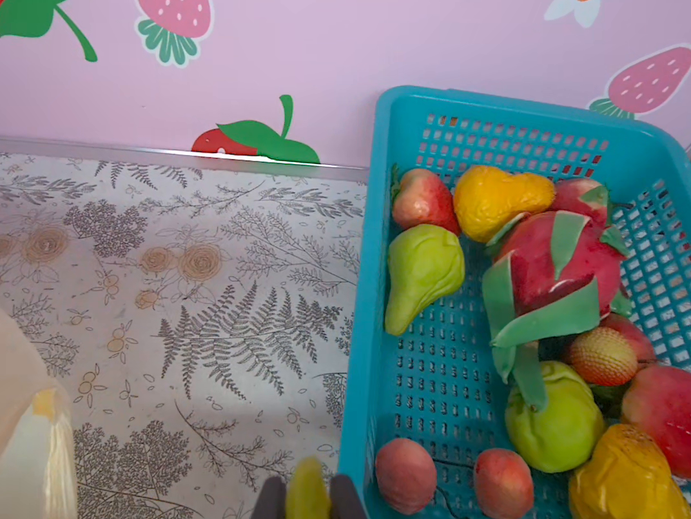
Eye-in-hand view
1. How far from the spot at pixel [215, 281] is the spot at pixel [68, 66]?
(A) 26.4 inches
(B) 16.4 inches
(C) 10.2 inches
(C)
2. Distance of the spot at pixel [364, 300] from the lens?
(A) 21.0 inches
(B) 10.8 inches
(B)
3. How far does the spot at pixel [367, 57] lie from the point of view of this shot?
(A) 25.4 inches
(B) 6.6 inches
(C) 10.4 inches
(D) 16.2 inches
(D)
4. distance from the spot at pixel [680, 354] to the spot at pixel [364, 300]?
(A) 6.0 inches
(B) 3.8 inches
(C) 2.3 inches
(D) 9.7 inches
(D)
